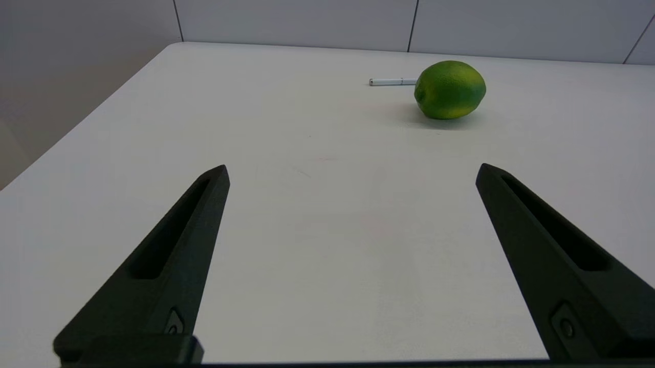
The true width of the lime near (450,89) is 7.6 centimetres.
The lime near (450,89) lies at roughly 36.7 centimetres from the camera.
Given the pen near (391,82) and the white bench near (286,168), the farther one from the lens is the pen.
